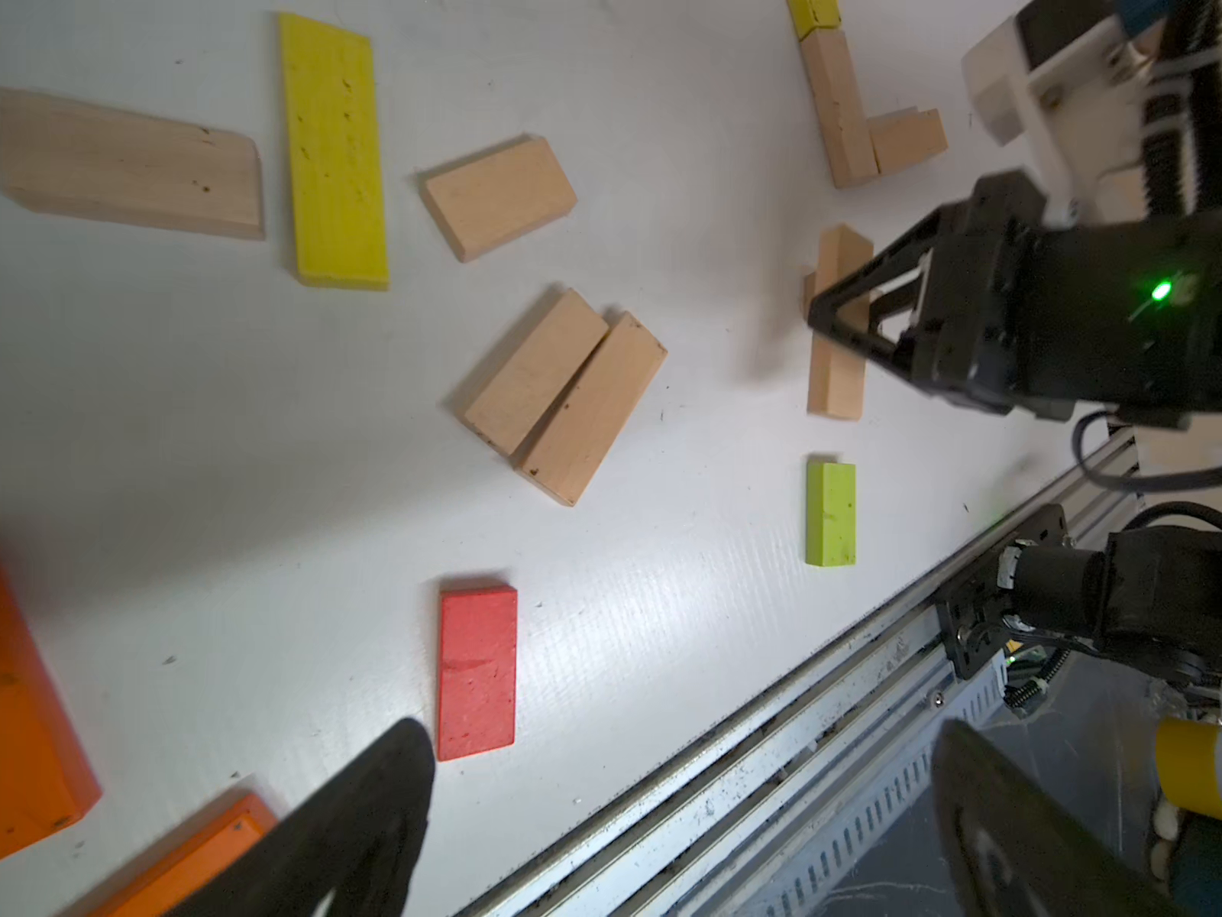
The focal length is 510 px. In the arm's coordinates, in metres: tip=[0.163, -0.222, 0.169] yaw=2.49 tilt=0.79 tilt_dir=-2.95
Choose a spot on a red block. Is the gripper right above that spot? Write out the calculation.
Red block: pixel (480, 613)
Going straight down, the gripper lands at: (498, 616)
Offset right in the picture ~ -0.006 m
Offset up in the picture ~ 0.002 m
Picture right, in the arm's axes = (cos(yaw), sin(yaw)) = (cos(2.49), sin(2.49)) = (-0.795, 0.606)
Picture up, in the arm's axes = (-sin(yaw), cos(yaw)) = (-0.606, -0.795)
Move = offset right * picture right + offset up * picture up = -0.006 * (-0.795, 0.606) + 0.002 * (-0.606, -0.795) = (0.004, -0.005) m
Goal = tip + move = (0.163, -0.222) + (0.004, -0.005) = (0.167, -0.227) m
Distance to move = sqrt(0.004**2 + (-0.005)**2) = 0.006 m
Lined up (within 0.02 m)? 0.006 < 0.02, so yes
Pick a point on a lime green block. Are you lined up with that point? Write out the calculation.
Lime green block: pixel (831, 479)
Going straight down, the gripper lands at: (498, 616)
Offset right in the picture ~ 0.194 m
Offset up in the picture ~ 0.056 m
Picture right, in the arm's axes = (cos(yaw), sin(yaw)) = (cos(2.49), sin(2.49)) = (-0.795, 0.606)
Picture up, in the arm's axes = (-sin(yaw), cos(yaw)) = (-0.606, -0.795)
Move = offset right * picture right + offset up * picture up = 0.194 * (-0.795, 0.606) + 0.056 * (-0.606, -0.795) = (-0.188, 0.073) m
Goal = tip + move = (0.163, -0.222) + (-0.188, 0.073) = (-0.025, -0.149) m
Distance to move = sqrt((-0.188)**2 + 0.073**2) = 0.202 m
Lined up (within 0.02 m)? 0.202 >= 0.02, so no
